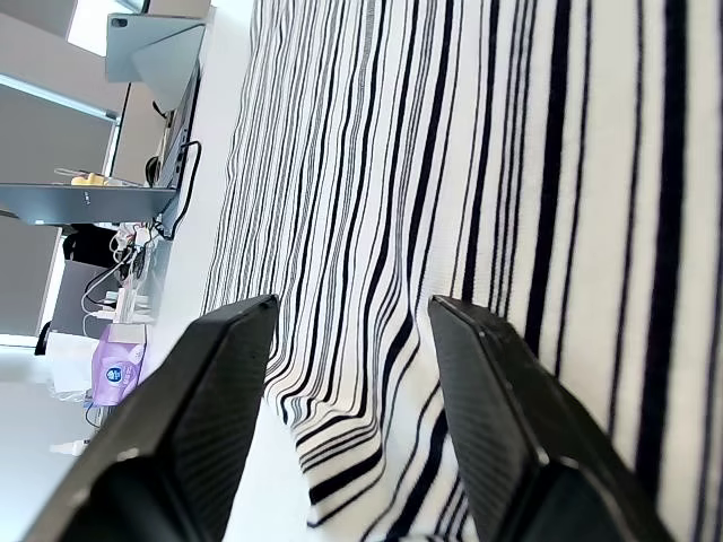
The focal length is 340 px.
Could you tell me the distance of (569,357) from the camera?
7.5 cm

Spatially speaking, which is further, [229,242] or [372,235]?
[229,242]

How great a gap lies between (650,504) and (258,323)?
7.9 centimetres

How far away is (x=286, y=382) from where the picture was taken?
0.583ft

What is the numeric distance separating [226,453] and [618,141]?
105 millimetres

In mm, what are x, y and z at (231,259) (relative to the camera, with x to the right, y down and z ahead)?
(-117, -27, 300)

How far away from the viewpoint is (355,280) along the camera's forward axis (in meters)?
0.146

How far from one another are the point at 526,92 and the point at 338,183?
0.097m

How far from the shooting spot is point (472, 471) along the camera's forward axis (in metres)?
0.070

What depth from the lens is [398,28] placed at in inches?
5.91

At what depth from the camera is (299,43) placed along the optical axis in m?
0.253

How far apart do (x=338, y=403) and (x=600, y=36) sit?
5.50 inches

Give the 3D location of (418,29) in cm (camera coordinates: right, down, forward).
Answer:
(2.2, -10.5, 13.8)

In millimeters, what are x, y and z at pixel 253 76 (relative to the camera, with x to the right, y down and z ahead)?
(-110, -213, 341)

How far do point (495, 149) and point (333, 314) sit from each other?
9.3cm

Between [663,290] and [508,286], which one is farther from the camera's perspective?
[508,286]

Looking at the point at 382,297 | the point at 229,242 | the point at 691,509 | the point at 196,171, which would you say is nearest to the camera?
the point at 691,509

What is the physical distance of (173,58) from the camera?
2.360ft

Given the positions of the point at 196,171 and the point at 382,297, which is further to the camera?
the point at 196,171

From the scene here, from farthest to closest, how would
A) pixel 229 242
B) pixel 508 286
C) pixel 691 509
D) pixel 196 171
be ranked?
pixel 196 171 > pixel 229 242 > pixel 508 286 > pixel 691 509

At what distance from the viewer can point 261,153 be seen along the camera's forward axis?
28.4 centimetres

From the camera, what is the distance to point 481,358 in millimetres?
66

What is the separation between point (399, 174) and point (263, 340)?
3.29 inches
